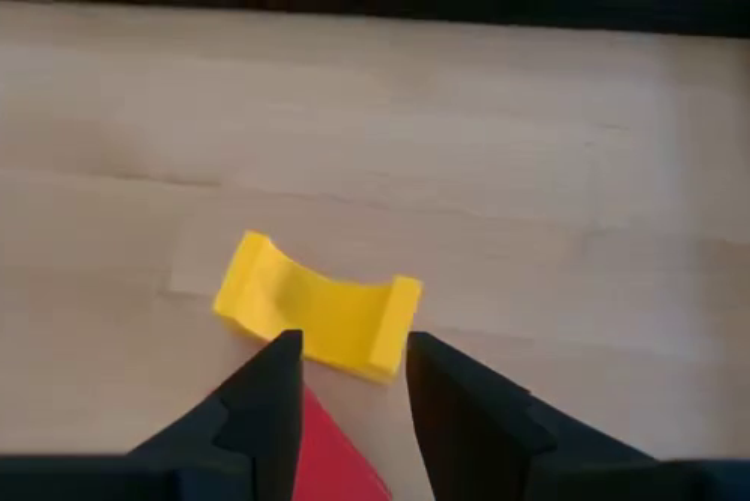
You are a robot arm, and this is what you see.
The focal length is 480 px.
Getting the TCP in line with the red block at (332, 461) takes 0.006 m to the left and 0.054 m down.
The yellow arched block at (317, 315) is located 0.061 m from the end effector's fingertips.
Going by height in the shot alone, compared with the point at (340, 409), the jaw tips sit higher.
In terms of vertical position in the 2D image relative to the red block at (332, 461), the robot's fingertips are further up.
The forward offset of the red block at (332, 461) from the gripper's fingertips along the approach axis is 0.024 m.
